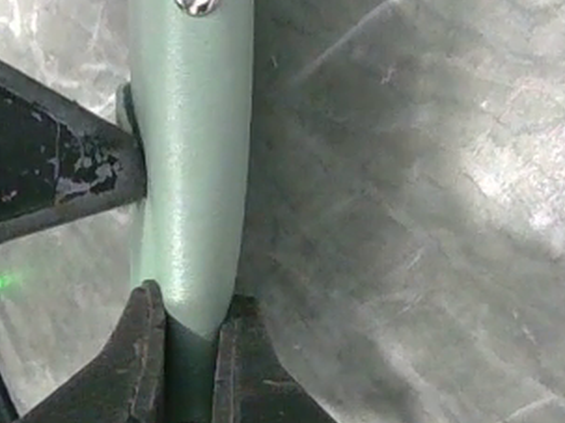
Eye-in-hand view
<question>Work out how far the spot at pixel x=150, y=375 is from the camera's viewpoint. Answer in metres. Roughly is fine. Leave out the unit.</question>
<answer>0.10</answer>
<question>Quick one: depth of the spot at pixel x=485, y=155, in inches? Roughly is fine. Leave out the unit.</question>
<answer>5</answer>
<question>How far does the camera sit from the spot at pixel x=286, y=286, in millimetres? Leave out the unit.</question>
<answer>174</answer>
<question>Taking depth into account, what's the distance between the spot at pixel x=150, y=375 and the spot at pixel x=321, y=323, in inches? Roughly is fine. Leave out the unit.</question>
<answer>3</answer>
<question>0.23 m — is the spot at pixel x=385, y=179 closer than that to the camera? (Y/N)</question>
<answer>Y</answer>
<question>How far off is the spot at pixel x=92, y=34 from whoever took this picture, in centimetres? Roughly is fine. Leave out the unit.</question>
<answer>22</answer>
